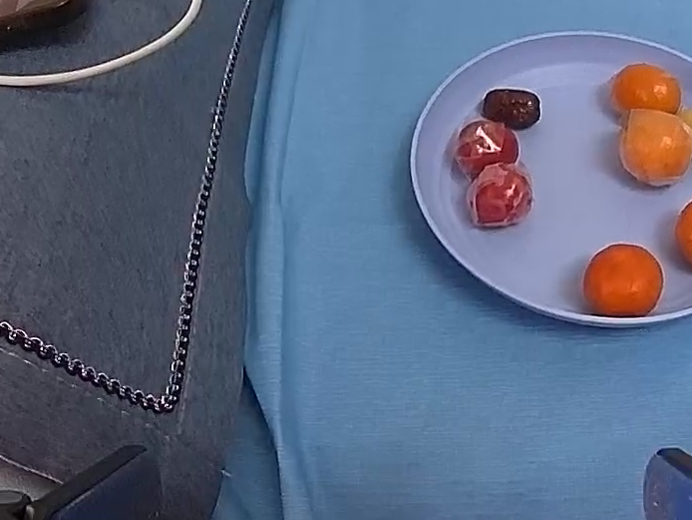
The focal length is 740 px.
- the orange fruit seen at (624, 280) width across: 4cm.
- the orange fruit seen at (624, 280)-the pale blue plate closer to camera: The orange fruit.
- range the pale blue plate seen at (590, 205) to the orange fruit seen at (624, 280): 7cm.
